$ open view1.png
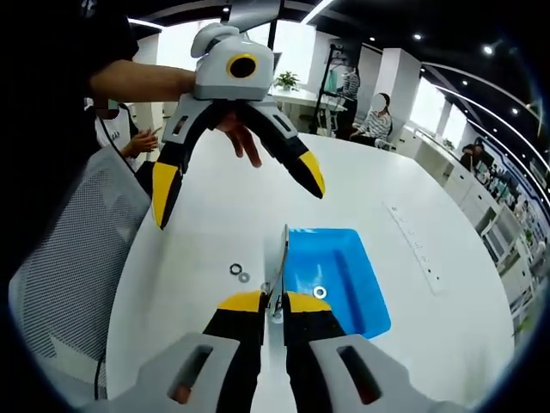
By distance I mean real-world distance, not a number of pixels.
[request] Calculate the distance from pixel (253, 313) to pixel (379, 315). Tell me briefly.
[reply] 19.6 centimetres
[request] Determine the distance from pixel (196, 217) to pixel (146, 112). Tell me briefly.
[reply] Close to 336.4 centimetres.
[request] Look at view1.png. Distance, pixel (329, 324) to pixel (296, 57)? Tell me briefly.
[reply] Roughly 442.5 centimetres.
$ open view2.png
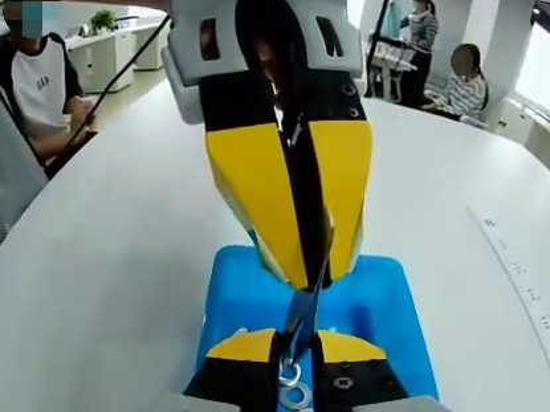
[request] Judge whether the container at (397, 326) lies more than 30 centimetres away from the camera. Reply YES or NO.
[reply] NO
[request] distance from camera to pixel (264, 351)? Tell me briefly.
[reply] Depth: 8.9 centimetres.
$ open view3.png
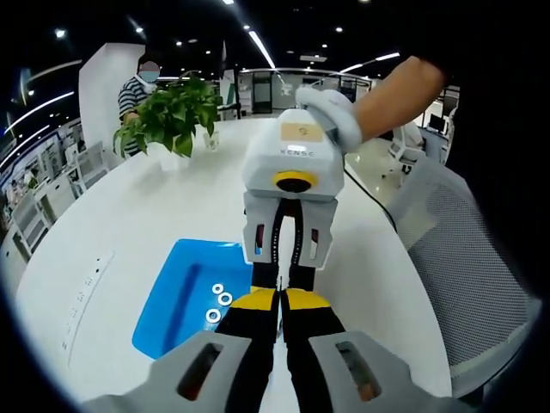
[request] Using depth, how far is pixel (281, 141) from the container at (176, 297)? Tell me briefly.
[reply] Roughly 23.1 centimetres.
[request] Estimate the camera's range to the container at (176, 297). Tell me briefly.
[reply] Somewhere near 19.5 centimetres.
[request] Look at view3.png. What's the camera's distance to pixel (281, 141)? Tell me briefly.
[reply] Around 10.1 centimetres.
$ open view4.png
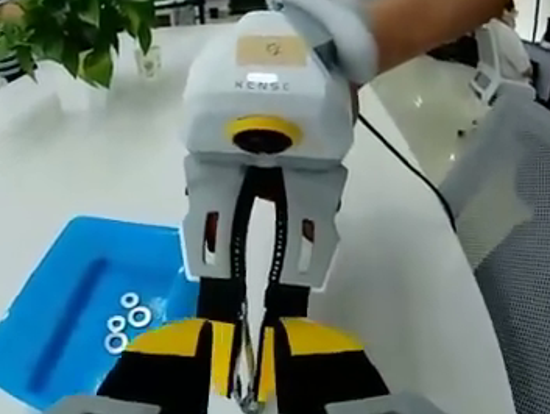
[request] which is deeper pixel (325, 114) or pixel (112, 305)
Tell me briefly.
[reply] My answer is pixel (112, 305).
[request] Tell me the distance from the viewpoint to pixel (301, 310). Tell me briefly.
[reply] Roughly 15.9 centimetres.
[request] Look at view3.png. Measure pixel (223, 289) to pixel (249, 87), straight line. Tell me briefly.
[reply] Roughly 647.5 centimetres.
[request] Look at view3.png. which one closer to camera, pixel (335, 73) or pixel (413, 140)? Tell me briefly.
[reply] Pixel (413, 140), it seems.
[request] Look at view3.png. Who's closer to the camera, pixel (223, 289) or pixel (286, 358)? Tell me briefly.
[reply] The closer one is pixel (286, 358).
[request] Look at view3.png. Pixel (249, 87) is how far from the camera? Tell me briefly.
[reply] 510.8 centimetres, roughly.
